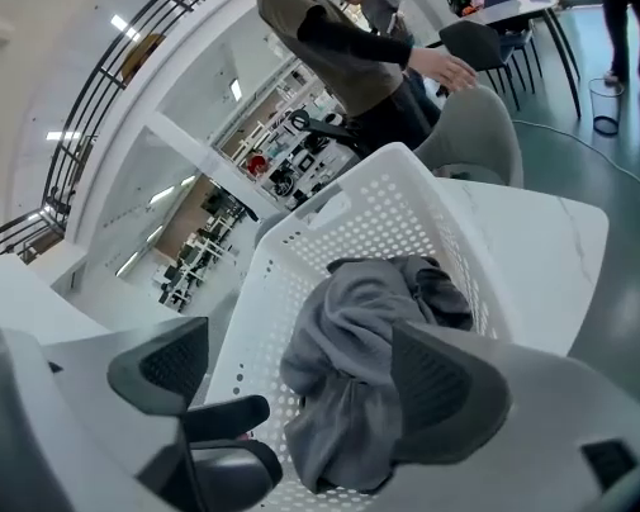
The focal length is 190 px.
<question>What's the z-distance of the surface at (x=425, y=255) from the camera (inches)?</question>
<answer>The surface at (x=425, y=255) sits about 12.5 in away.</answer>
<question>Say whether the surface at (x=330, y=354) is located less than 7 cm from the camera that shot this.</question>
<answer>Nope.</answer>
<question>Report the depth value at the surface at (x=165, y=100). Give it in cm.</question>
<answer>It's about 145.6 cm away.</answer>
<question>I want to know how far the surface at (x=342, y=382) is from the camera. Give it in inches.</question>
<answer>The surface at (x=342, y=382) sits about 7.0 in away.</answer>
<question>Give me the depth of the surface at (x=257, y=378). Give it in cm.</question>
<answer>Looks like 22.4 cm.</answer>
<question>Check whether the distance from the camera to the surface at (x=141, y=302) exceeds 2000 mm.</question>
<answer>Yep.</answer>
